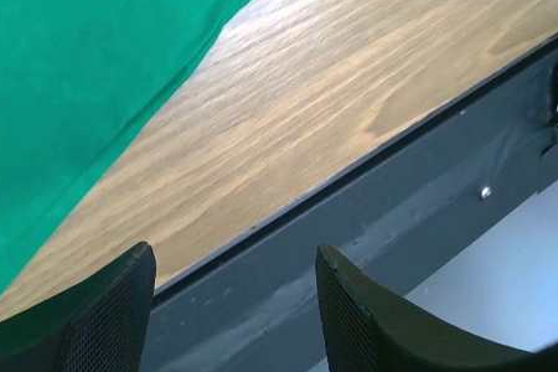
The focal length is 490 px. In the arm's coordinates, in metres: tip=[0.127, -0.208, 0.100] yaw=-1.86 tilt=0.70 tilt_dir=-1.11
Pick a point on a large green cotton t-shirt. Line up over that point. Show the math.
Large green cotton t-shirt: pixel (30, 21)
Spot straight below the gripper: (136, 166)
Offset right in the image ≈ -0.035 m
Offset up in the image ≈ 0.064 m
Image right, in the arm's axes = (cos(yaw), sin(yaw)) = (cos(-1.86), sin(-1.86)) = (-0.285, -0.958)
Image up, in the arm's axes = (-sin(yaw), cos(yaw)) = (0.958, -0.285)
Move = offset right × image right + offset up × image up = -0.035 × (-0.285, -0.958) + 0.064 × (0.958, -0.285) = (0.071, 0.015) m
New position = tip + move = (0.127, -0.208) + (0.071, 0.015) = (0.198, -0.193) m
Distance to move = √(0.071² + 0.015²) = 0.073 m
Already lined up (within 0.02 m)? 0.073 ≥ 0.02, so no
